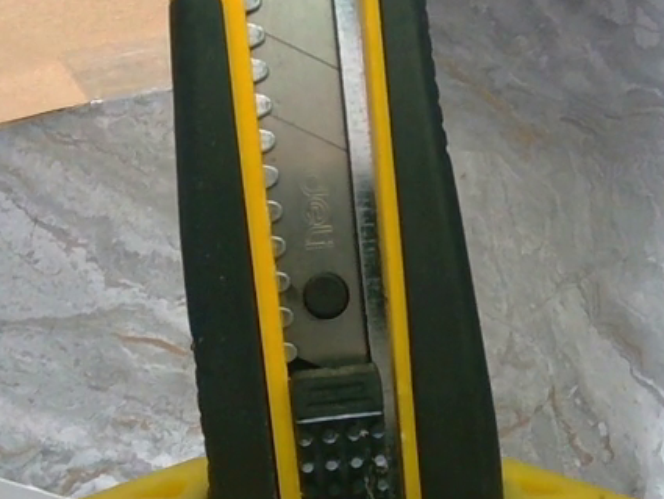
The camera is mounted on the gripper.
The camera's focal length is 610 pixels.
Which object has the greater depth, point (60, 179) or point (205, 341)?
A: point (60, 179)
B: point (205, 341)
A
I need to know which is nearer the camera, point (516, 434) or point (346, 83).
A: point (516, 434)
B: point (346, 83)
B
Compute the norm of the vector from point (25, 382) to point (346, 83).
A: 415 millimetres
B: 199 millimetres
B
